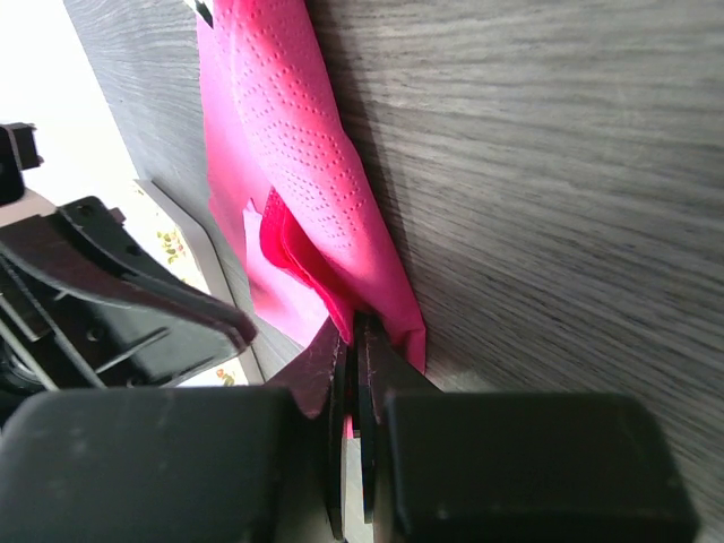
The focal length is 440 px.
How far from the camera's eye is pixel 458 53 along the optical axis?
7.8 cm

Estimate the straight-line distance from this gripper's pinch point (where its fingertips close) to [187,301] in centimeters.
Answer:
8.7

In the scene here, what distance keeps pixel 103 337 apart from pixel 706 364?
0.758 feet

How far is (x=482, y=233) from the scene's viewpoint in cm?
9.2

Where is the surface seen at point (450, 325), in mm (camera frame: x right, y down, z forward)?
(23, 14, 116)

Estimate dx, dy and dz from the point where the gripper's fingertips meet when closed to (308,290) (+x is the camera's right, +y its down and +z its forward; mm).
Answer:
(-18, -11, 14)

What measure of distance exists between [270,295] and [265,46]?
11.7 centimetres

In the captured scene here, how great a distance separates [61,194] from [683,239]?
74.2 centimetres

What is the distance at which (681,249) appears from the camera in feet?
0.200

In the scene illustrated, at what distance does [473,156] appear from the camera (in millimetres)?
85

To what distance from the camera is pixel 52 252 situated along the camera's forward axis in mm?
199

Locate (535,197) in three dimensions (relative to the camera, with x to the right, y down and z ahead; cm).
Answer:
(3.0, -1.3, 7.7)

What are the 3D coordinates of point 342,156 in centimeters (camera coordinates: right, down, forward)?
(-0.5, -2.8, 10.8)

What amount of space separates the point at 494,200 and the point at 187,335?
0.498 ft

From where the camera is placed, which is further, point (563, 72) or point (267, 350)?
point (267, 350)

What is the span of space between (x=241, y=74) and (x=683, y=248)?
9.5 cm

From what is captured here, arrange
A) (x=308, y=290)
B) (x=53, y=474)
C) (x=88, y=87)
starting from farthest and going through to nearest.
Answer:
(x=88, y=87)
(x=308, y=290)
(x=53, y=474)

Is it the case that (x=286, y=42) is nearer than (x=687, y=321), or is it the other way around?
(x=687, y=321)

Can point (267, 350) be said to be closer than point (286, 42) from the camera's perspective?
No

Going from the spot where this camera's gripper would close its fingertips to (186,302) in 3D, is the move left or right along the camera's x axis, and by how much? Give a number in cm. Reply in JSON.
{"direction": "left", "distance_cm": 7.5}

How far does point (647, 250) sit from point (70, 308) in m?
0.230

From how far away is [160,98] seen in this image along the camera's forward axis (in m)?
0.274

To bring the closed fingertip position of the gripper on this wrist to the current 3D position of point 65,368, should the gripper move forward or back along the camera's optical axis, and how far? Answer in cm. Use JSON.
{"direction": "forward", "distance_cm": 6.2}

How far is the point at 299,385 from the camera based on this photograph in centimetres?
8.4

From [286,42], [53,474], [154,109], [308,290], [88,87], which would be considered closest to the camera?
[53,474]

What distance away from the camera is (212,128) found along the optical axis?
0.196m

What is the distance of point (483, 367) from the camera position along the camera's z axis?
11.2cm
